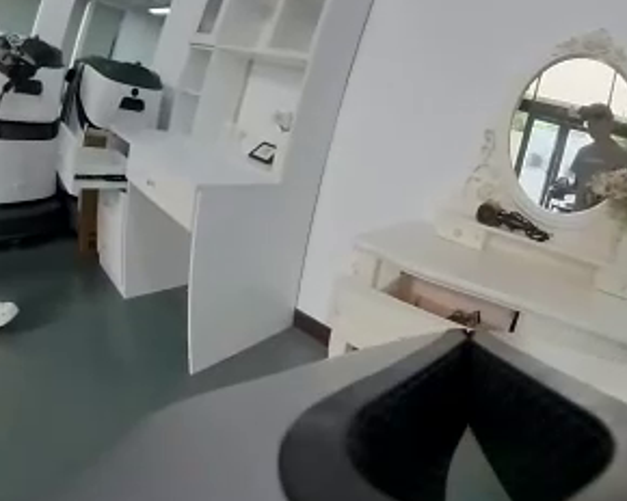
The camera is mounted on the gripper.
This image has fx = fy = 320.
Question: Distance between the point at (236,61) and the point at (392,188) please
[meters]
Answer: 1.114 m

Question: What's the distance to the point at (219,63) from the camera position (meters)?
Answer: 1.592 m

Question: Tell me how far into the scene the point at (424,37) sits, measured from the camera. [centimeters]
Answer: 106.1 cm

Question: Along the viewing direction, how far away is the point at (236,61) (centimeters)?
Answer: 165.1 cm

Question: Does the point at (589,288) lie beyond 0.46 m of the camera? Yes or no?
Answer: Yes

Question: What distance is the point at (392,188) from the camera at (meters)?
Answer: 1.276 m

